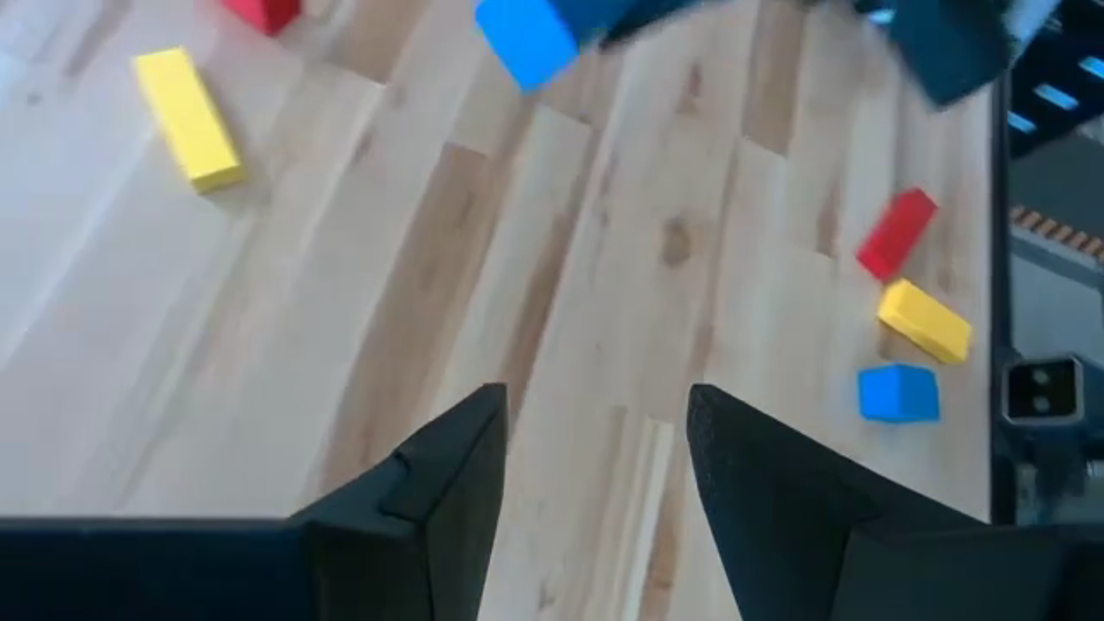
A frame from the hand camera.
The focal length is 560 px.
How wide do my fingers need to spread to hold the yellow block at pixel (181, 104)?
Maybe 2.7 cm.
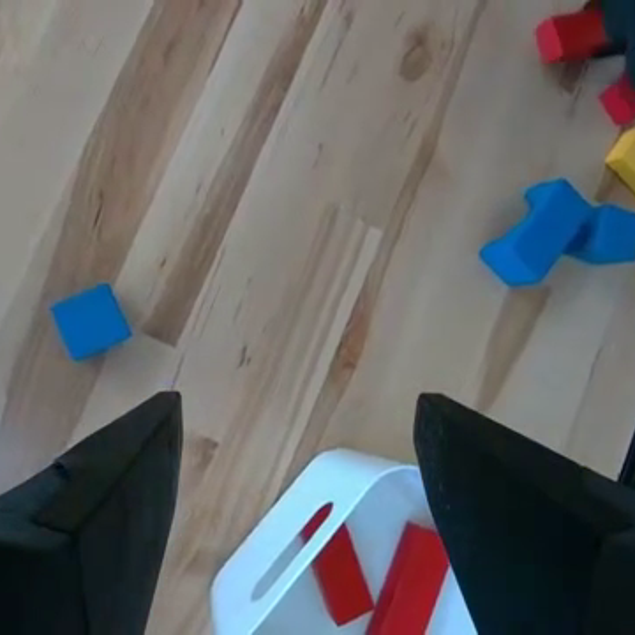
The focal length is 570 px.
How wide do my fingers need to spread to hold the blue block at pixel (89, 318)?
Maybe 3.1 cm.
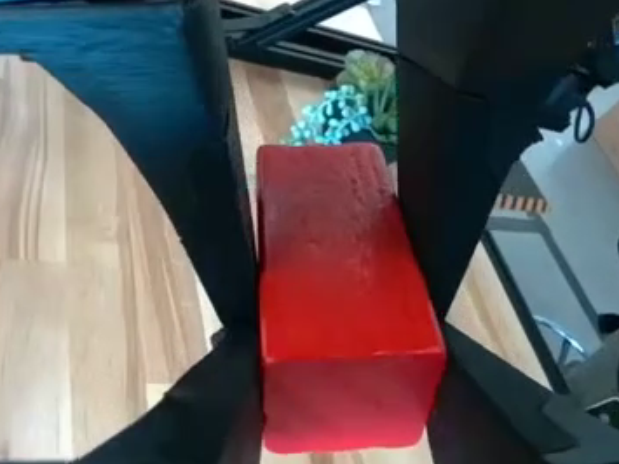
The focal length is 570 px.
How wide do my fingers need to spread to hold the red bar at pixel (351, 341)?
Maybe 2.9 cm.
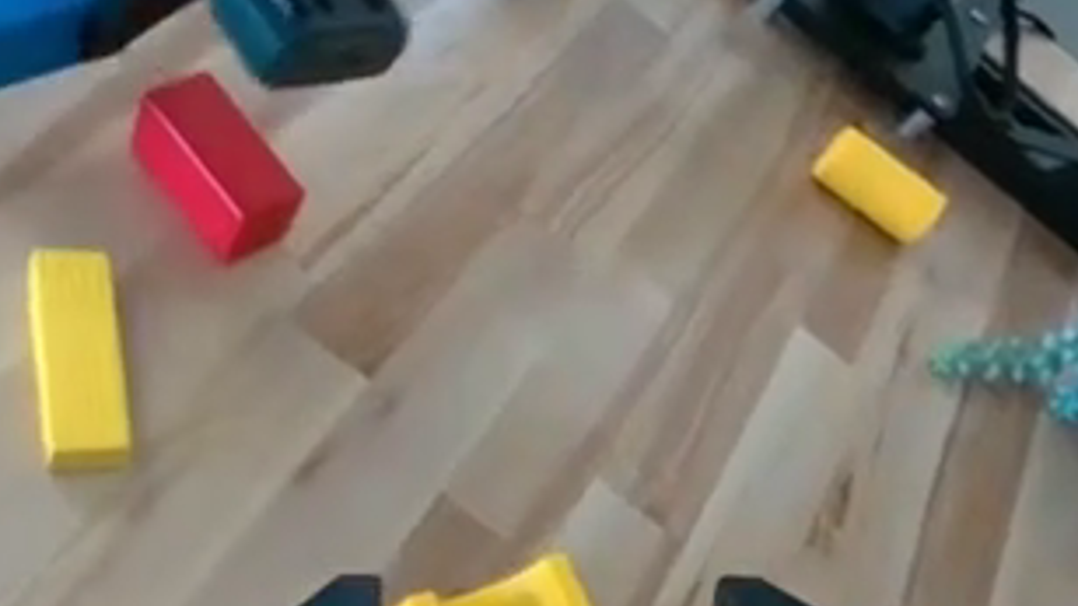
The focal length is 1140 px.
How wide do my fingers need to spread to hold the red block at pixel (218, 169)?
Maybe 3.9 cm.
